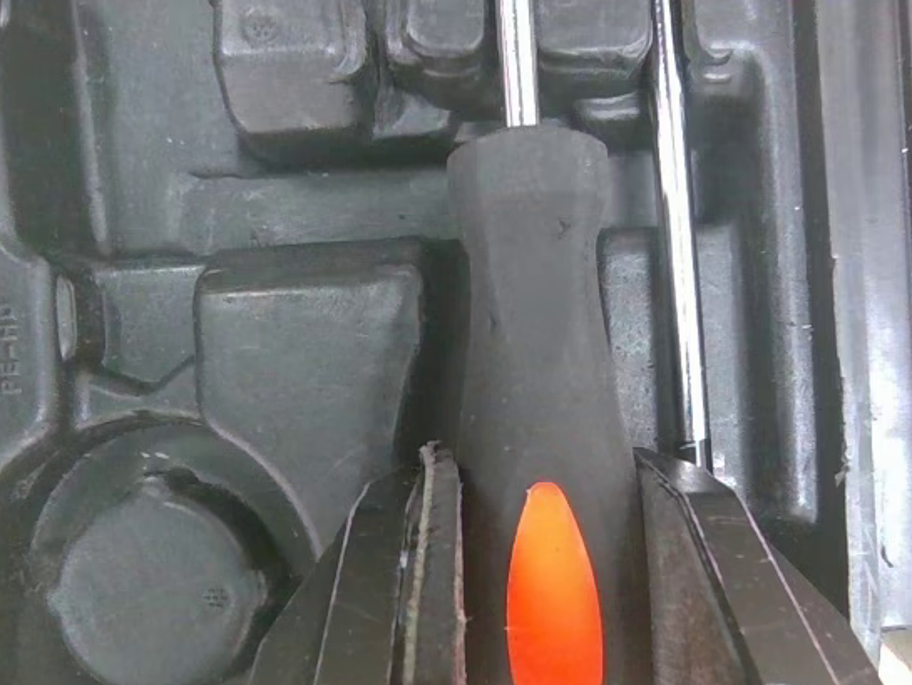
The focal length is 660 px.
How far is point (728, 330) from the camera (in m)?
0.103
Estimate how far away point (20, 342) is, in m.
0.100
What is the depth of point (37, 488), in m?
0.101
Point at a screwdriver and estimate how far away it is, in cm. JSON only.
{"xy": [554, 570], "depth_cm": 7.8}
